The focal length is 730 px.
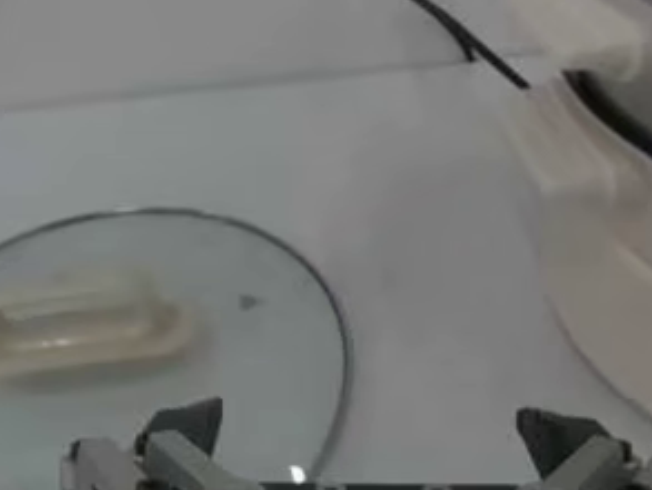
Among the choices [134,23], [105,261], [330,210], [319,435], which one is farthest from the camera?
[134,23]

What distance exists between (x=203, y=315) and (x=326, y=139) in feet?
0.70

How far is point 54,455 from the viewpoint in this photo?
36.4cm

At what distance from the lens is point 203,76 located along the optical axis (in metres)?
0.65

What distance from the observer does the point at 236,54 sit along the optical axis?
25.42 inches

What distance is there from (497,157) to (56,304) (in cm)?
34.2

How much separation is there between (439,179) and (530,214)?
7.4 cm

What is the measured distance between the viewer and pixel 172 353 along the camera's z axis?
41.4 centimetres

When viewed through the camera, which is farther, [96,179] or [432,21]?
[432,21]

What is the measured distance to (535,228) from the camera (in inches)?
19.61

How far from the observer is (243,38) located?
25.12 inches

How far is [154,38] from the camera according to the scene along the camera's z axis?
0.63 metres

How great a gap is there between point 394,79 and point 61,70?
293 mm

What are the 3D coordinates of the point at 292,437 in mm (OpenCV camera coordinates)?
(-17, 98, 373)

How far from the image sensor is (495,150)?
1.874 feet

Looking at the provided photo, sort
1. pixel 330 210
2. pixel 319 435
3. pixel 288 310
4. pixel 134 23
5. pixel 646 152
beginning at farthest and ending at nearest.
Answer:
1. pixel 134 23
2. pixel 330 210
3. pixel 288 310
4. pixel 319 435
5. pixel 646 152

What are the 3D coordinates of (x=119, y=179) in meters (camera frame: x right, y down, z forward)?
(-0.158, -0.050, 0.560)

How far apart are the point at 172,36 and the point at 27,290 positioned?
1.047ft

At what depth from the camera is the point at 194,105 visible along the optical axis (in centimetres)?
64.0

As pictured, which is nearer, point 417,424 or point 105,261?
point 417,424

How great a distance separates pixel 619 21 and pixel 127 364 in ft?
0.98

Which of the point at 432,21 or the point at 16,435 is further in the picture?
the point at 432,21

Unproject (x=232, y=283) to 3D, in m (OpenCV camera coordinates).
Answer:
(-0.059, 0.024, 0.459)
